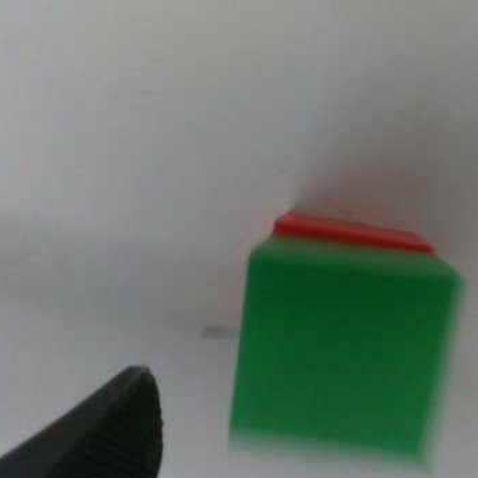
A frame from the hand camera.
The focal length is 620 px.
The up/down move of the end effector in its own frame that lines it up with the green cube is 0.013 metres up.
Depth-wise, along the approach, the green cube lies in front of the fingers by 0.025 metres.
